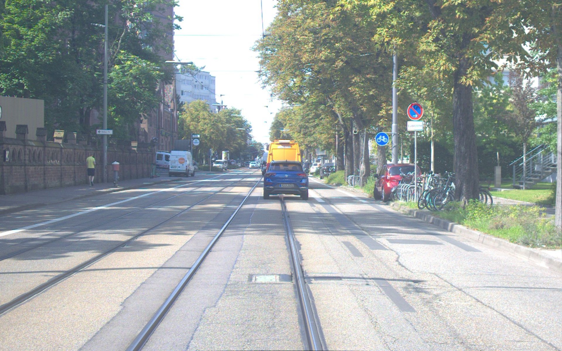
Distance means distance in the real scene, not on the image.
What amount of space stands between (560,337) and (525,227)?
1189 cm

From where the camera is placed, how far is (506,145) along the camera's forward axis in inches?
2491

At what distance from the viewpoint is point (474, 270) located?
48.6ft

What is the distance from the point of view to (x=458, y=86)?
27.7 meters

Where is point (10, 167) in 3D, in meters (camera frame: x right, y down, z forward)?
(-10.65, -0.16, 39.70)

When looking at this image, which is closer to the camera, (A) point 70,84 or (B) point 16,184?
(B) point 16,184

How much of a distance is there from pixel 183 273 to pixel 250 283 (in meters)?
1.43

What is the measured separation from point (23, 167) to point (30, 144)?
139 cm

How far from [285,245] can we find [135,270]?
484cm

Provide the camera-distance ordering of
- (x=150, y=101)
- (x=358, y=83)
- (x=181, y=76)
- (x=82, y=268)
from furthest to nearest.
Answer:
1. (x=181, y=76)
2. (x=150, y=101)
3. (x=358, y=83)
4. (x=82, y=268)

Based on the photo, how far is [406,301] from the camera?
11.3m

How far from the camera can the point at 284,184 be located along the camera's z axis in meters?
38.6

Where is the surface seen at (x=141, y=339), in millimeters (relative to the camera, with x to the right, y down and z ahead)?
(-1193, 1441, 8702)

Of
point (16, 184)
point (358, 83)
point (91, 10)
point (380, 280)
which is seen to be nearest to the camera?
point (380, 280)

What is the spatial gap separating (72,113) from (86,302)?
5227 centimetres

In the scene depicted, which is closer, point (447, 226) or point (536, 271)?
point (536, 271)

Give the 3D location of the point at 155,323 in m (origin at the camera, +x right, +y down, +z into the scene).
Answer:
(-1.18, 1.44, 9.58)

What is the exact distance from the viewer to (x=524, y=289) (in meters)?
12.7

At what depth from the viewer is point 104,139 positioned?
60.9m

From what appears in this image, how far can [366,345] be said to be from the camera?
8.52 metres

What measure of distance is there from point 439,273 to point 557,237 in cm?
490

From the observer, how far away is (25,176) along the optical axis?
137 feet

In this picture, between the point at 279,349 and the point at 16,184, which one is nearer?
the point at 279,349
